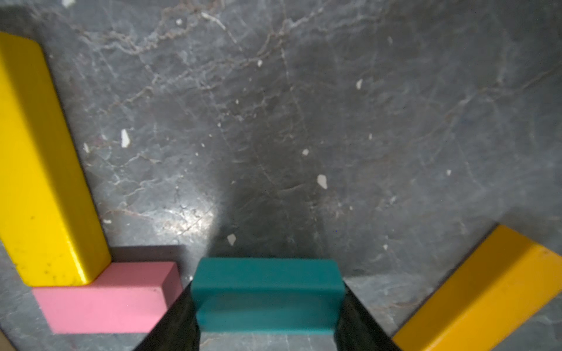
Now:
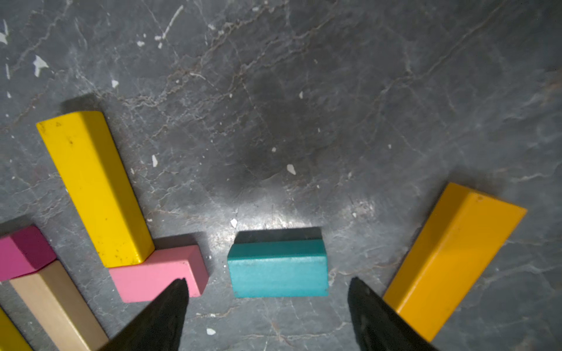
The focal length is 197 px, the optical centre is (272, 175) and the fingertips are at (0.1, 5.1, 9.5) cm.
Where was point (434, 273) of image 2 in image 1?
[467, 327]
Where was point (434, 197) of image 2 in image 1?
[478, 239]
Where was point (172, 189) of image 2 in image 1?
[148, 183]
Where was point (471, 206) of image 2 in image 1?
[532, 260]
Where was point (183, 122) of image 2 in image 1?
[180, 89]
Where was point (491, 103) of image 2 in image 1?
out of view
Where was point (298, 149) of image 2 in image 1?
[337, 157]
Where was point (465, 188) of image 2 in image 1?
[519, 235]
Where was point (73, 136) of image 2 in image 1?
out of view
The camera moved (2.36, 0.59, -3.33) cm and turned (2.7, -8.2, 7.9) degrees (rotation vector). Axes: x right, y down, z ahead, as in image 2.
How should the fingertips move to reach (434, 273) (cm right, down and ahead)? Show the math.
Match in image 1: (467, 327)
Lens distortion: small
Corrected for the turn = (467, 327) rotated by (-2.7, 8.2, -7.9) degrees = (569, 336)
Disparity in x = 569 - 434 = 135 px
Pixels from centre = 569 - 272 = 297 px
Depth = (focal length * move right - pixels from centre * move ahead) / disparity = (197 * 2.36 - 297 * (-3.33)) / 135 = (464.92 - (-989.01)) / 135 = 1453.93 / 135 = 10.8 cm
Right of the camera ≈ 8.9 cm
Down from the camera ≈ 5.0 cm
Offset = (right, down, depth) - fingertips = (8.9, 5.0, 10.8) - (0.1, 5.1, 9.5) = (8.8, -0.1, 1.3) cm
Between the fingers? no
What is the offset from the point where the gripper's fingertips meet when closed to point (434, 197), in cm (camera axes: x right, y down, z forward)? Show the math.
Match in image 1: (478, 239)
Lens distortion: small
Corrected for the turn = (478, 239) rotated by (-2.7, 8.2, -7.9) degrees = (562, 226)
Disparity in x = 562 - 434 = 128 px
Pixels from centre = 562 - 272 = 290 px
Depth = (focal length * move right - pixels from centre * move ahead) / disparity = (197 * 2.36 - 290 * (-3.33)) / 128 = (464.92 - (-965.7)) / 128 = 1430.62 / 128 = 11.2 cm
Right of the camera = (x - centre x) * depth / focal length = (434 - 272) * 11.2 / 197 = 9.2 cm
Down from the camera = (y - centre y) * depth / focal length = (197 - 175) * 11.2 / 197 = 1.3 cm
Offset = (right, down, depth) - fingertips = (9.2, 1.3, 11.2) - (0.1, 5.1, 9.5) = (9.1, -3.8, 1.7) cm
Between the fingers? no
